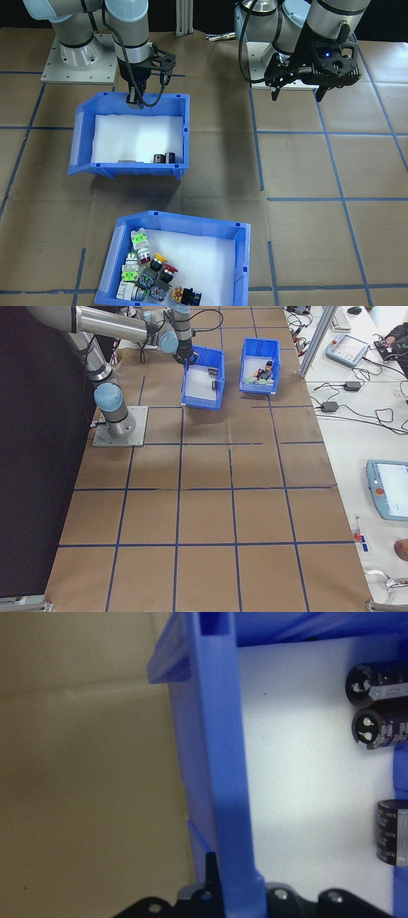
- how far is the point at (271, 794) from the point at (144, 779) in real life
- approx. 0.123 metres
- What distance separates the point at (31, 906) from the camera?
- approx. 0.307 metres
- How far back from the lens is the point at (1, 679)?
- approx. 0.266 metres
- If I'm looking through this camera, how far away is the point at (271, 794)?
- approx. 0.254 metres
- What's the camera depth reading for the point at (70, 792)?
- approx. 0.287 metres
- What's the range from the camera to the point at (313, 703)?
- approx. 0.245 metres
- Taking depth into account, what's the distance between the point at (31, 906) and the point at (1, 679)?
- approx. 0.230 metres
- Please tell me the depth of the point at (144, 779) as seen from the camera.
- approx. 0.289 metres
